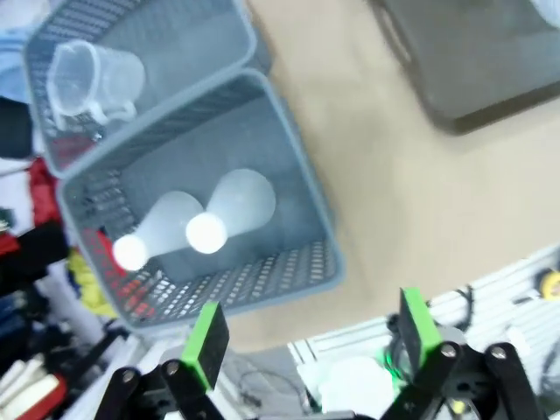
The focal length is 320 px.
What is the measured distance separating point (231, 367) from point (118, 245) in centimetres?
162.8

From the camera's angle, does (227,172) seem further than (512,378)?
Yes

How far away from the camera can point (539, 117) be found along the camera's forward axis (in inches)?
12.54

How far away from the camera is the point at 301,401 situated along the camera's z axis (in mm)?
1675

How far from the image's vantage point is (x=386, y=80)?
354mm

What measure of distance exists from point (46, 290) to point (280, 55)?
2499 millimetres

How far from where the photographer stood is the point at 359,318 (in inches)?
17.92

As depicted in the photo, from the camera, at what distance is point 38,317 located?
1904 mm

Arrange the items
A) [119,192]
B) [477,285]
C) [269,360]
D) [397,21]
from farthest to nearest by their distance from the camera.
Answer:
1. [269,360]
2. [477,285]
3. [119,192]
4. [397,21]

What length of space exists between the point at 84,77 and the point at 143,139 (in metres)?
0.149

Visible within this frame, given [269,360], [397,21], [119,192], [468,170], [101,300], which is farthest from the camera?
[269,360]

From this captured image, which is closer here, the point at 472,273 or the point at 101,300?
the point at 472,273

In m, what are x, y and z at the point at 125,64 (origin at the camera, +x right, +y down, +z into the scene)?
(-0.207, -0.200, 0.354)

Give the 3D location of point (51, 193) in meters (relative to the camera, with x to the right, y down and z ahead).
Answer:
(-1.151, -0.105, 1.290)

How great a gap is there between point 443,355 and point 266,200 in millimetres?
321

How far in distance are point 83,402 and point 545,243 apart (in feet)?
6.276

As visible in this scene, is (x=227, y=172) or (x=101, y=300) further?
(x=101, y=300)

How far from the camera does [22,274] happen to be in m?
0.980

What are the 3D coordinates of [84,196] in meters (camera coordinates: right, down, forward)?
(-0.269, -0.025, 0.376)

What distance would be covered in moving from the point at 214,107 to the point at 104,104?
0.145 metres

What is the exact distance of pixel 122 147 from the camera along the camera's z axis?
0.329 m

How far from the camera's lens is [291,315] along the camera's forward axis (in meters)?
0.475

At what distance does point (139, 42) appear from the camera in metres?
0.388
